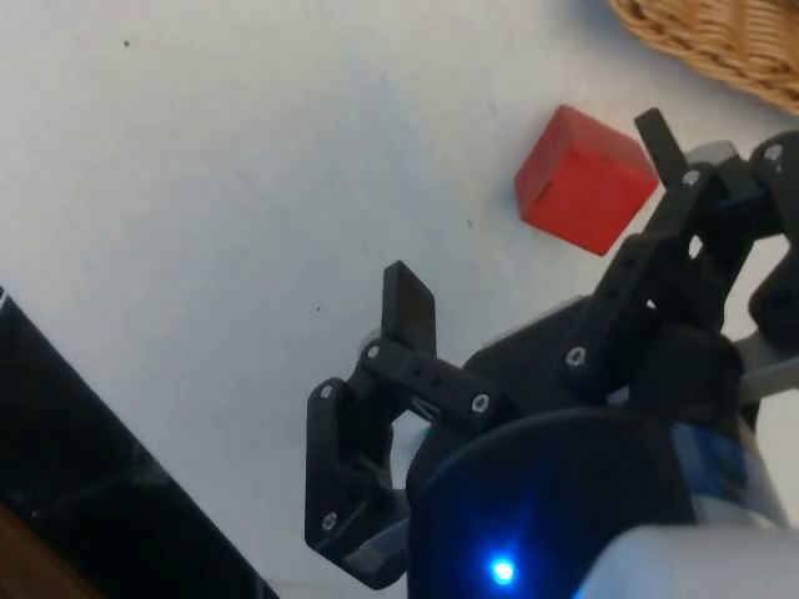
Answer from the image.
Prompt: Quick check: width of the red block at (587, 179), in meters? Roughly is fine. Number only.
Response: 0.07

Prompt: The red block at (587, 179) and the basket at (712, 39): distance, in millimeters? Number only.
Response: 79

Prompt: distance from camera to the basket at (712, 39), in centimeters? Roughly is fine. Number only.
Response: 32

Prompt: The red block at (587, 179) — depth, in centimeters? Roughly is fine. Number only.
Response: 37

